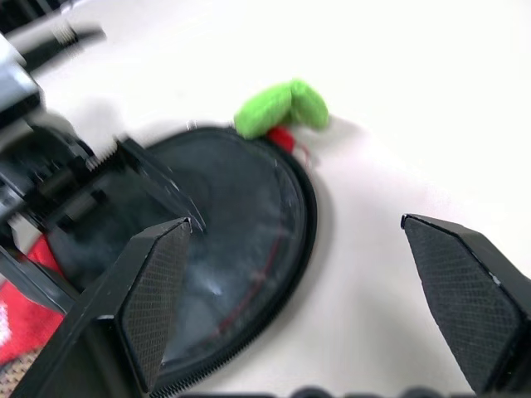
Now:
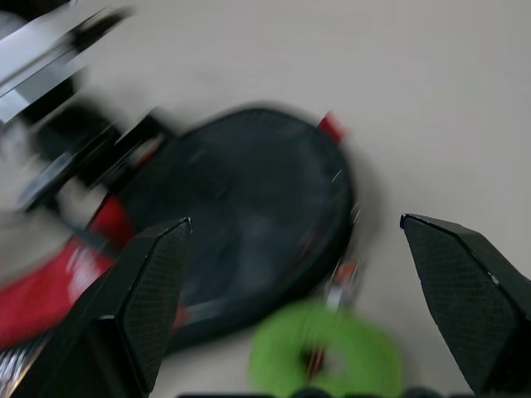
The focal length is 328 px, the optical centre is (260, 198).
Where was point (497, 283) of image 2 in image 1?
on the gripper
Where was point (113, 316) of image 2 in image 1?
on the gripper
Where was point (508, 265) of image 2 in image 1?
on the gripper
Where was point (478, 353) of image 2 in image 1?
on the gripper
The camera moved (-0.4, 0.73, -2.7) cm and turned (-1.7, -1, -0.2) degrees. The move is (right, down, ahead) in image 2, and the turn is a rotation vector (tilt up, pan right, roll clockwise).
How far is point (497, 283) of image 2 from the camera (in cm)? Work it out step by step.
Same point in image 1: it moves with the camera, so can't triangulate
Depth ~ 6.4 cm
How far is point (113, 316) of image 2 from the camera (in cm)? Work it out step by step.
Same point in image 1: it moves with the camera, so can't triangulate
Depth ~ 5.8 cm
